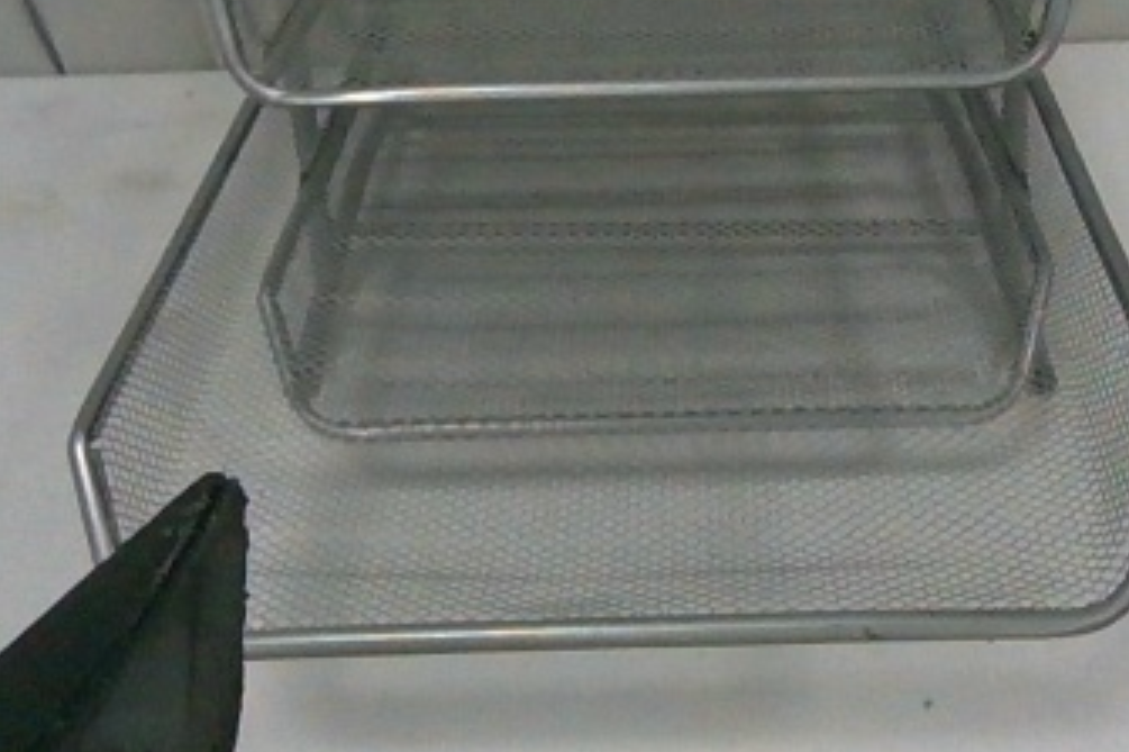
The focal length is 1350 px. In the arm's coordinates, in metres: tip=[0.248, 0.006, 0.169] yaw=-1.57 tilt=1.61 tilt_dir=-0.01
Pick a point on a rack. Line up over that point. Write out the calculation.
Rack: pixel (652, 79)
Going straight down, the gripper lands: below the image
Offset right in the image ≈ -0.005 m
Offset up in the image ≈ 0.260 m
Image right, in the arm's axes = (cos(yaw), sin(yaw)) = (cos(-1.57), sin(-1.57)) = (0.001, -1.000)
Image up, in the arm's axes = (-sin(yaw), cos(yaw)) = (1.000, 0.001)
Move = offset right × image right + offset up × image up = -0.005 × (0.001, -1.000) + 0.260 × (1.000, 0.001) = (0.260, 0.005) m
Target = tip + move = (0.248, 0.006) + (0.260, 0.005) = (0.508, 0.011) m
Distance to move = √(0.260² + 0.005²) = 0.260 m
Lined up before moving (within 0.02 m)? 0.260 ≥ 0.02, so no
